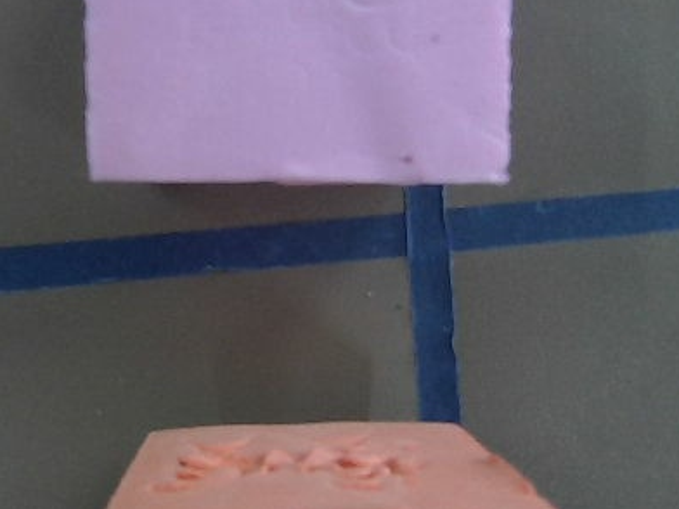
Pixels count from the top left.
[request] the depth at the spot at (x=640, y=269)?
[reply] It's 19.2 centimetres away.
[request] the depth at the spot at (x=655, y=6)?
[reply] It's 18.5 centimetres away.
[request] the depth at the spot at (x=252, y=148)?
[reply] It's 11.6 centimetres away.
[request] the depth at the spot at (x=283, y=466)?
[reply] It's 13.4 centimetres away.
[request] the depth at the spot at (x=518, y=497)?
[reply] It's 12.6 centimetres away.
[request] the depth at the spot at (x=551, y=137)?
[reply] It's 18.5 centimetres away.
